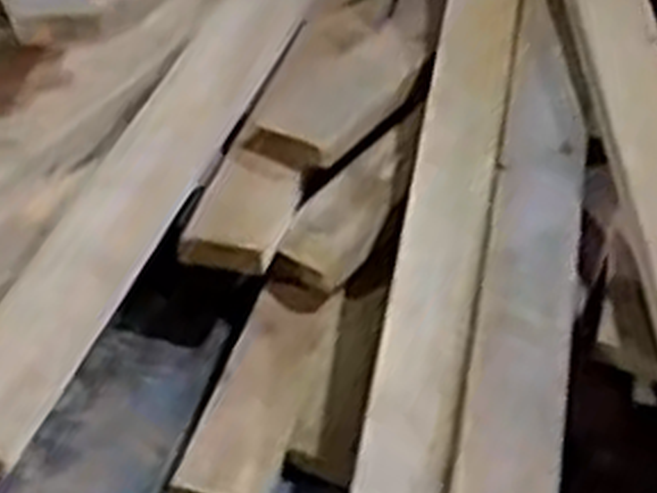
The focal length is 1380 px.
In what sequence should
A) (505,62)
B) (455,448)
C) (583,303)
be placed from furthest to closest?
(505,62) → (583,303) → (455,448)

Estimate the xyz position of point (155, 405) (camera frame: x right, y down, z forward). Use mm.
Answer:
(-100, 92, 802)

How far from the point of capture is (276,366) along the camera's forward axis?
785 millimetres

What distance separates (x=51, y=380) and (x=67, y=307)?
0.041 meters

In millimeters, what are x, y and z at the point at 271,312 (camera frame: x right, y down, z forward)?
(-33, 39, 812)

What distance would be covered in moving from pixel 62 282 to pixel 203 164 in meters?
0.129

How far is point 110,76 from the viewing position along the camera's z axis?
87.6 centimetres

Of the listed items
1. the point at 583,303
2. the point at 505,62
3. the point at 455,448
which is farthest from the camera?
the point at 505,62

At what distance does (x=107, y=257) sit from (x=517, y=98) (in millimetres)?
272

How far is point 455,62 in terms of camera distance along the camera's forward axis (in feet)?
2.775

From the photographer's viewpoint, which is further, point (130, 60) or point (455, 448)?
point (130, 60)

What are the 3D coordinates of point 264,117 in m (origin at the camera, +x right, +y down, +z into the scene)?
(-0.041, -0.084, 0.893)

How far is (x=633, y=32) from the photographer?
0.908m

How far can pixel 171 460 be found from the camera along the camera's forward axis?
30.12 inches

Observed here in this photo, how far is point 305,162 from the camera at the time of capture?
85.3 centimetres

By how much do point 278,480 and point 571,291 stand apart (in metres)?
0.194

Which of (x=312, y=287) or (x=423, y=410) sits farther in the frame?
(x=312, y=287)

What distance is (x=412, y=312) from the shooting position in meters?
0.753

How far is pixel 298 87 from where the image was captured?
918mm

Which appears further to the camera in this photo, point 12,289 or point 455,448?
point 12,289

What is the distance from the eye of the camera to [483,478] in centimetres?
68.3

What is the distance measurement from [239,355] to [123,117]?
180 millimetres

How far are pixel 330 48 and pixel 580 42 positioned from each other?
0.176 meters
